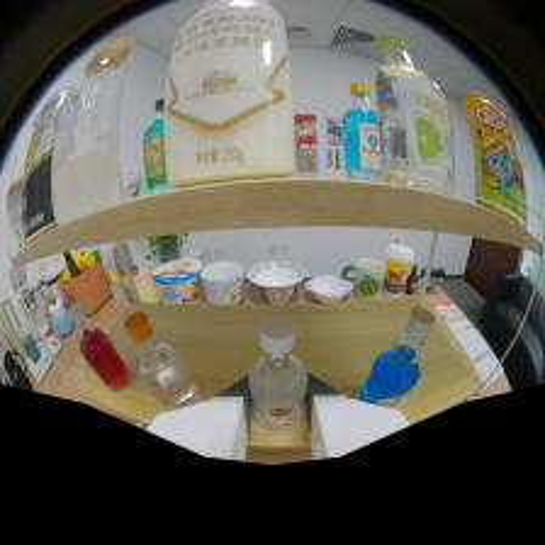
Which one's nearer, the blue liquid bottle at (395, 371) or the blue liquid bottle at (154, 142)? The blue liquid bottle at (395, 371).
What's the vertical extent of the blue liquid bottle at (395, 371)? 0.099 m.
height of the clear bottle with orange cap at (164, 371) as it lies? 0.098 m.
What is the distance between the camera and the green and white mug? 0.533 m.
